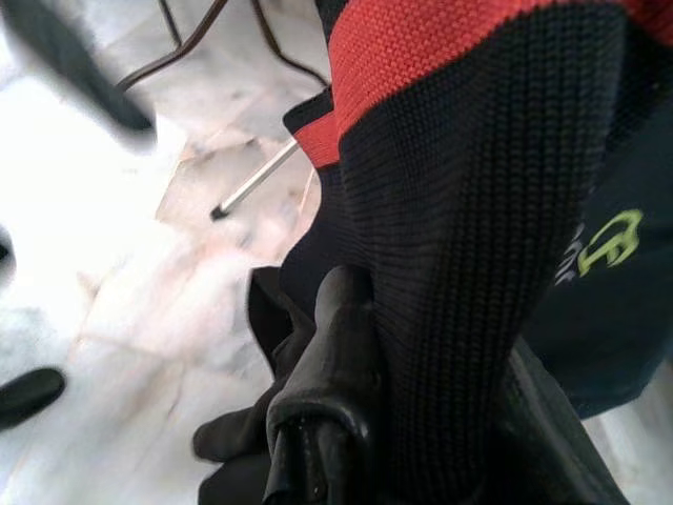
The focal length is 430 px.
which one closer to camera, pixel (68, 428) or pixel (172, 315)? pixel (68, 428)
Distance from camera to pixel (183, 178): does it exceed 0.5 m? yes
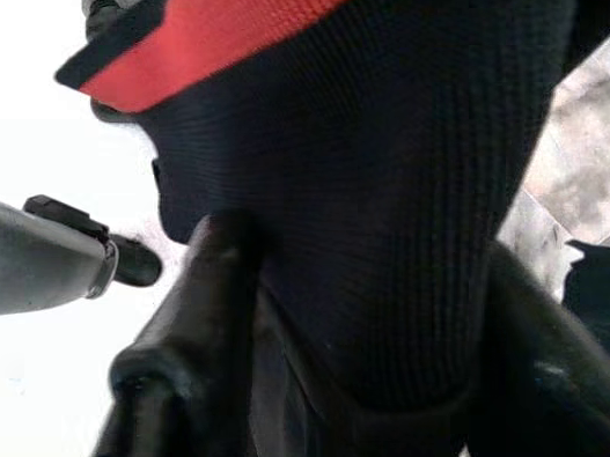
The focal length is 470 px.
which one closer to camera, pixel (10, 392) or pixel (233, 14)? pixel (233, 14)
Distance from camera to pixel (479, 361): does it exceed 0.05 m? yes
